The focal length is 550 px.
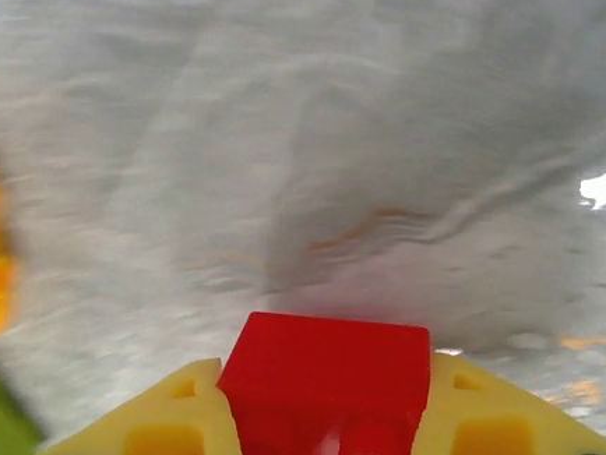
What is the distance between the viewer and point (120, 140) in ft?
0.337

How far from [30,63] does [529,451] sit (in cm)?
10.3

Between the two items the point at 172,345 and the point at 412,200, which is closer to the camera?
the point at 412,200

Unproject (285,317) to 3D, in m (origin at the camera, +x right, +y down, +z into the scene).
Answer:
(-0.003, 0.015, 0.095)

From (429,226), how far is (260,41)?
0.140 feet

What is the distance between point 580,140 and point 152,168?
7.5 centimetres

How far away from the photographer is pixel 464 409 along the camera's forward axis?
7.5 cm

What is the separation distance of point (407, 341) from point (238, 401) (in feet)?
0.091

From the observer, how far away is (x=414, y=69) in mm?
85

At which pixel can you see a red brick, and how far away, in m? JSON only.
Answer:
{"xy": [324, 366], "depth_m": 0.083}

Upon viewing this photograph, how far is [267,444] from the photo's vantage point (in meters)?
0.068

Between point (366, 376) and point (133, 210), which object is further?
point (133, 210)

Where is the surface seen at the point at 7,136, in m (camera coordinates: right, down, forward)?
(-0.059, -0.018, 0.109)

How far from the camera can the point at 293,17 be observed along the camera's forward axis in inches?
3.39

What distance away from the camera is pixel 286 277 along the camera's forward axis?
0.346 ft

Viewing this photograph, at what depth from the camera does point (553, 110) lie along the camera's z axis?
0.082 m

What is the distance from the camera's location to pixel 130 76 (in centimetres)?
9.7
